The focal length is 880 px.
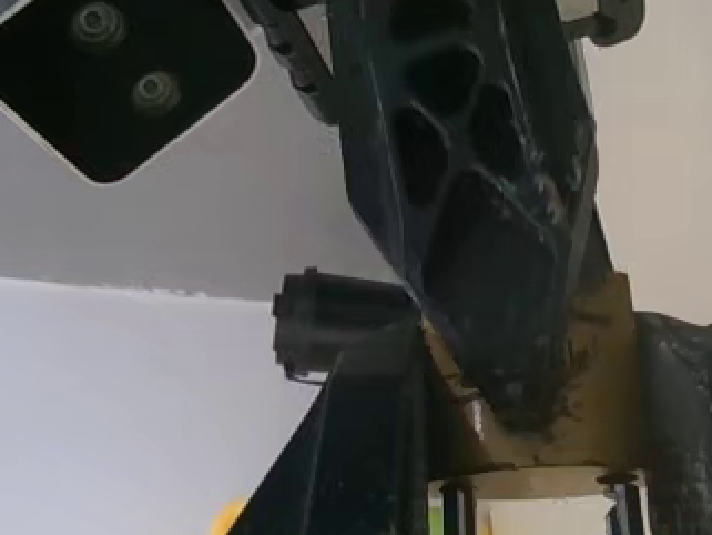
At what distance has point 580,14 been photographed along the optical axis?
132 millimetres

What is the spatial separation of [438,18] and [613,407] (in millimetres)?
44

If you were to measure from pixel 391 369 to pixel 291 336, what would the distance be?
56.0 cm

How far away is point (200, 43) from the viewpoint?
0.537 feet

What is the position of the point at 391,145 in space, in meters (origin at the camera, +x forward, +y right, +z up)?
(0.087, 0.004, 0.012)

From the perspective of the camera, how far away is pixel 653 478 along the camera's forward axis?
83mm

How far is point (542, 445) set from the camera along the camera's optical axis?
0.083m

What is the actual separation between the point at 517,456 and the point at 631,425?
0.039ft

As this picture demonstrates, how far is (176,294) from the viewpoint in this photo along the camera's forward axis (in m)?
0.925

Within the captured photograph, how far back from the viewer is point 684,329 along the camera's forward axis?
0.082 meters

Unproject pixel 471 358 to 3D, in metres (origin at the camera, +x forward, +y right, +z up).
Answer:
(0.082, 0.011, -0.009)

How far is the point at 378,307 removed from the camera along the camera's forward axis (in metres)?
0.645

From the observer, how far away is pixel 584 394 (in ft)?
0.275

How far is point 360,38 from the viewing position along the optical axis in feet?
0.299

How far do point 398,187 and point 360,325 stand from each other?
0.554 metres

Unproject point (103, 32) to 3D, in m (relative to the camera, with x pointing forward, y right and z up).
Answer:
(0.155, -0.043, 0.041)
